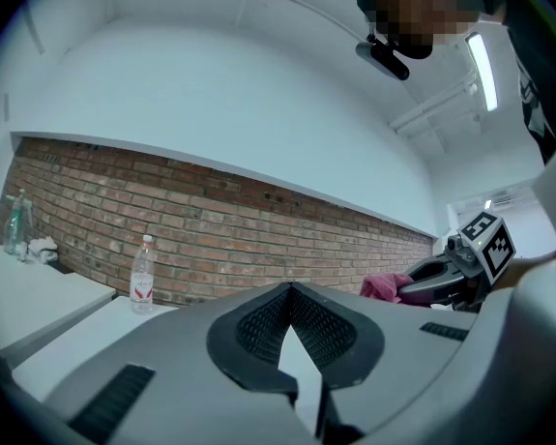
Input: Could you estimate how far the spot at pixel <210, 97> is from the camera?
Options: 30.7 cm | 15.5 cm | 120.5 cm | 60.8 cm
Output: 60.8 cm
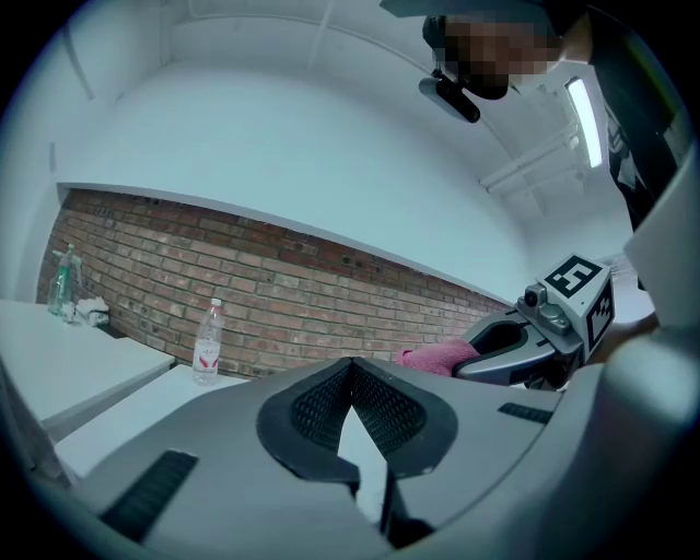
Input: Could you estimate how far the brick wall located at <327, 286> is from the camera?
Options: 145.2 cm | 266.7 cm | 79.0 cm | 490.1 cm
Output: 79.0 cm
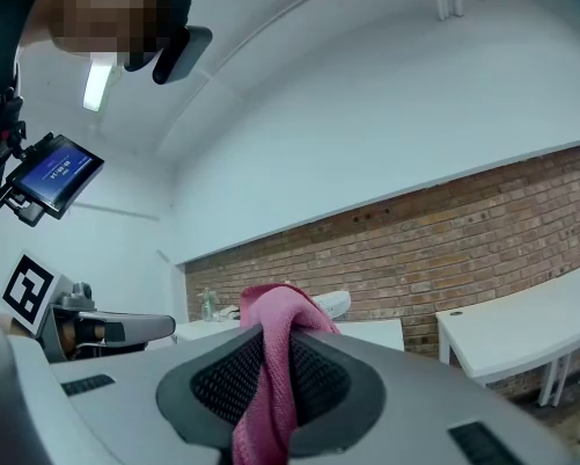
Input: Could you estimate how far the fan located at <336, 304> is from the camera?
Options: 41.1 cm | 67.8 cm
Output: 41.1 cm
